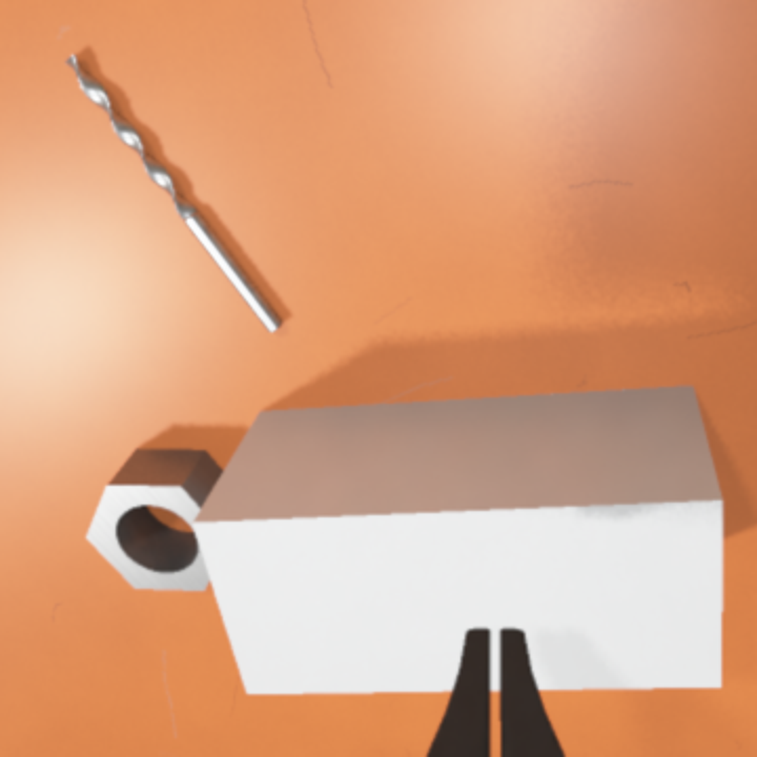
- how far left-right is the drill bit located at (179, 202) relative to the hand
(Unit: inches) Return JSON. Positive means right.
- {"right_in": -2.2}
- Distance of the drill bit located at (179, 202) from the lens, in inches? Return JSON.
- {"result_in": 6.2}
- In the gripper's frame, what's the up/down move from the current aim to the drill bit located at (179, 202), in inches? Return JSON. Count up as positive.
- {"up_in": 1.7}
- Report the horizontal and vertical correction that brings the gripper in line with pixel (709, 70). (Unit: inches) Return JSON. Use signs: + is right and up.
- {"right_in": 1.3, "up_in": 2.6}
- Sideways adjustment for the nut located at (141, 530), in inches? Return JSON. Use signs: + is right.
- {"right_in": -2.9}
- Relative to the hand, does pixel (251, 83) fall on the left or right? Return JSON.
- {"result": "left"}
- remaining gripper advance to the block located at (472, 541), in inches? Return JSON.
- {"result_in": 0.8}
- Looking at the gripper, is pixel (144, 568) off to its left or its right? Return JSON.
- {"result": "left"}
